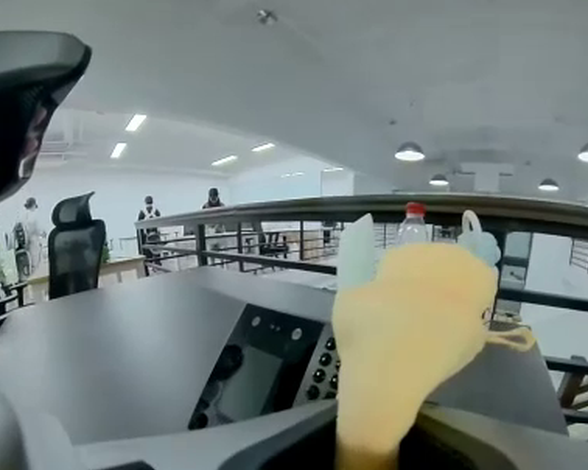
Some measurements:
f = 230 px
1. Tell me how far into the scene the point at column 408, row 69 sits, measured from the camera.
3.06 m
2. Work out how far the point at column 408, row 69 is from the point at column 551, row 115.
2.68 m
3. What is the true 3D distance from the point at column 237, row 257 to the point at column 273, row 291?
0.54 m
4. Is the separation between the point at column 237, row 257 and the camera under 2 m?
Yes
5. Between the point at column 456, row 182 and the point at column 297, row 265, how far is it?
6.53 m
